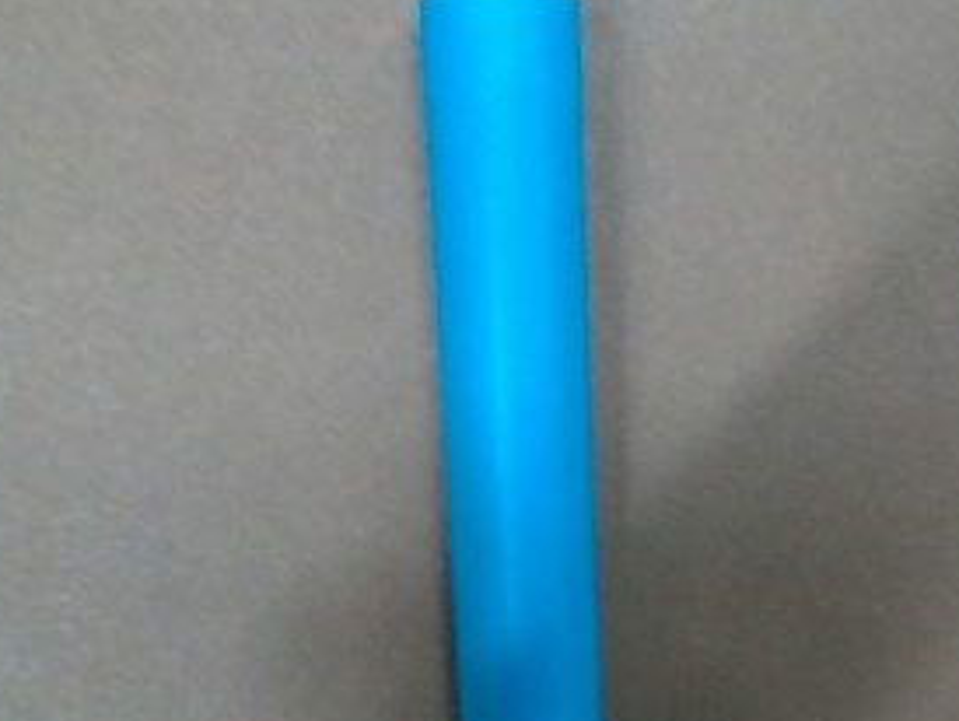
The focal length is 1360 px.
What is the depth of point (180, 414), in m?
0.144
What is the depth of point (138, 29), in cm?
13.7
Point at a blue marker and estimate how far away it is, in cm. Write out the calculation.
Location: (516, 474)
Edges: (450, 551), (601, 547)
Apparent size = √((601 − 450)² + (551 − 547)²) = 151 px
Physical size ≈ 1.5 cm
Distance = focal length × physical size / apparent size = 1360 × 1.5 / 151 = 13.5 cm
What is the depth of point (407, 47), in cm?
13.9
